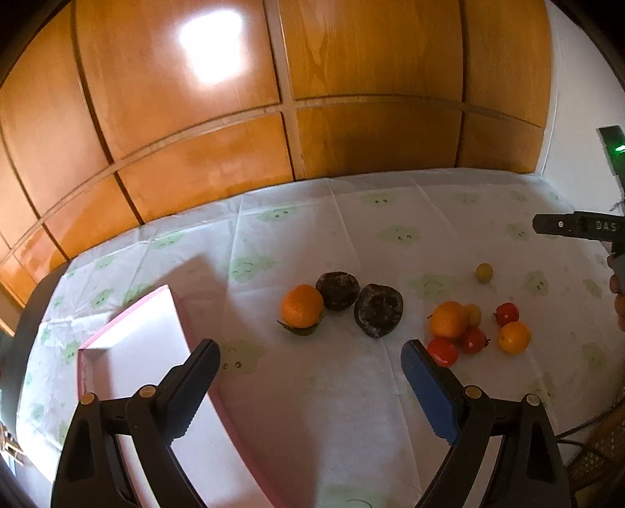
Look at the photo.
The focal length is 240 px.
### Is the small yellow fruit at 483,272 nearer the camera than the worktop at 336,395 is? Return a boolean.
False

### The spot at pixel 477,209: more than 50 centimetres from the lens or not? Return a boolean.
False

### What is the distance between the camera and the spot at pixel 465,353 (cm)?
19.2 centimetres

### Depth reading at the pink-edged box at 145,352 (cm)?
22.4 centimetres

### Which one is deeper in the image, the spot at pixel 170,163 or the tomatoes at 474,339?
The spot at pixel 170,163

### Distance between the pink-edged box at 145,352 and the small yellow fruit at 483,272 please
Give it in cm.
42.2 centimetres

